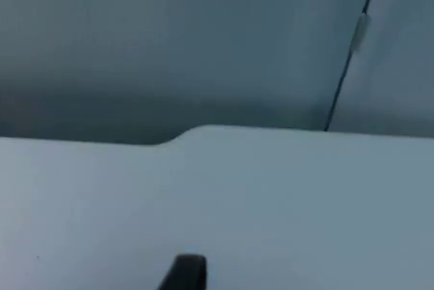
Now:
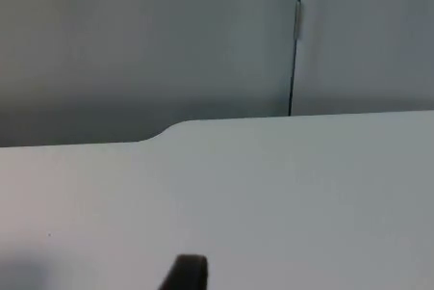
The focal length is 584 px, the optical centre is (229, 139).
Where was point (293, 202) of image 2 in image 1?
[327, 249]
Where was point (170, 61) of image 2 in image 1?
[196, 60]
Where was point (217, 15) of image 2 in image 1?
[259, 18]
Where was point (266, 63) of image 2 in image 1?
[310, 72]
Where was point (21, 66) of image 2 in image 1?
[18, 49]
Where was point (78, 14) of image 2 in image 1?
[88, 1]
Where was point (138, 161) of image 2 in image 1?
[149, 174]
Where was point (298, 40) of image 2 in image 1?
[354, 53]
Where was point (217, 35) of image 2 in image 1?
[256, 38]
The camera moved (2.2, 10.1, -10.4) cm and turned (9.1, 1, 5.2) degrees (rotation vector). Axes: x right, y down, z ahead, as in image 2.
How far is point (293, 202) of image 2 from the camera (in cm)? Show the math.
In image 1: (327, 249)
Lens distortion: small
Corrected for the turn = (327, 249) rotated by (-9.1, -1, -5.2) degrees = (335, 339)
Parallax in y = 339 − 202 = 137 px
Pixels from centre = 339 − 139 = 200 px
Depth = (focal length × move down − pixels from centre × move ahead) ÷ parallax = (584 × 10.1 − 200 × (-10.4)) ÷ 137 = (5898.4 − (-2080)) ÷ 137 = 7978.4 ÷ 137 = 58.2 cm
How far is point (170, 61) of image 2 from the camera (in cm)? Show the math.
In image 1: (196, 60)
Lens distortion: small
Corrected for the turn = (196, 60) rotated by (-9.1, -1, -5.2) degrees = (183, 157)
Parallax in y = 157 − 61 = 96 px
Pixels from centre = 157 − 139 = 18 px
Depth = (focal length × move down − pixels from centre × move ahead) ÷ parallax = (584 × 10.1 − 18 × (-10.4)) ÷ 96 = (5898.4 − (-187.2)) ÷ 96 = 6085.6 ÷ 96 = 63.4 cm
